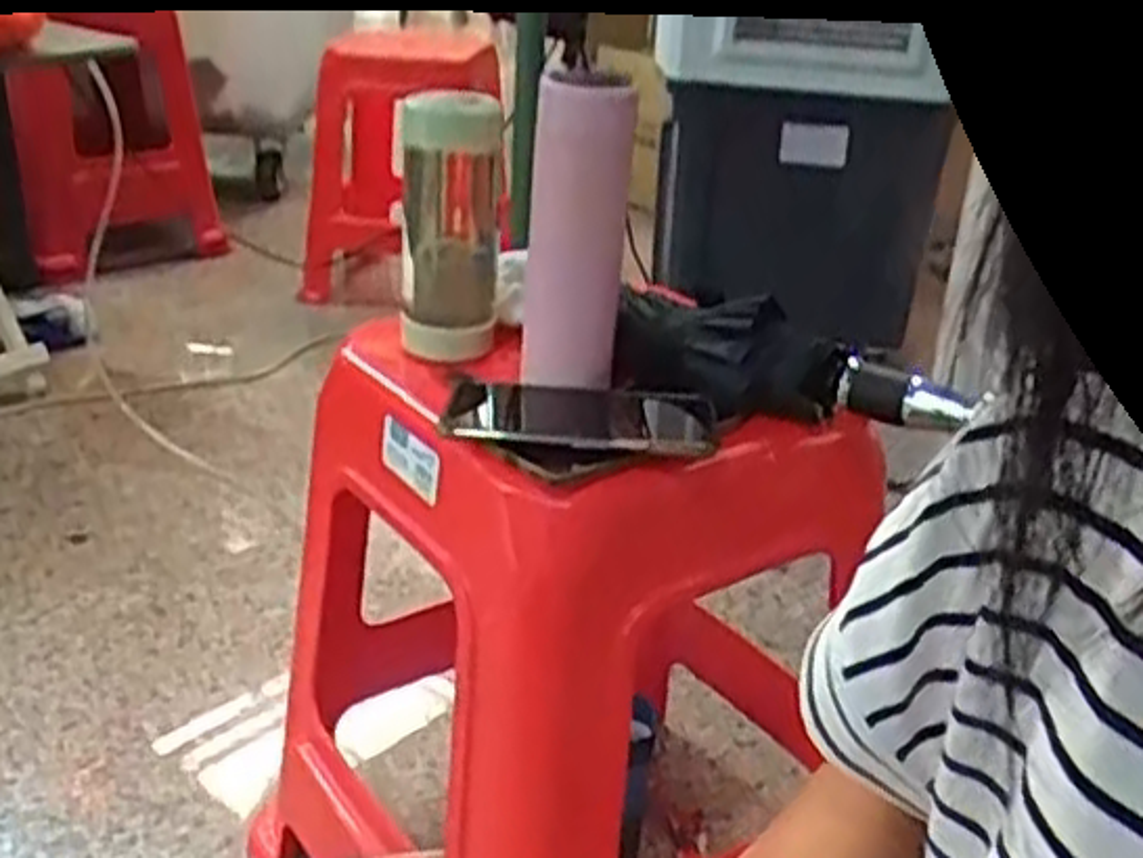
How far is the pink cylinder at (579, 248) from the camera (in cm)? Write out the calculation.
Endpoints: (589, 72), (565, 386)
Physical size ≈ 19.5 cm
Size in pixels = √((589 - 565)² + (386 - 72)²) = 315 px
Focal length ≈ 1220 px
Distance from the camera = focal length · physical size / size in pixels = 1220 · 19.5 / 315 = 75.5 cm
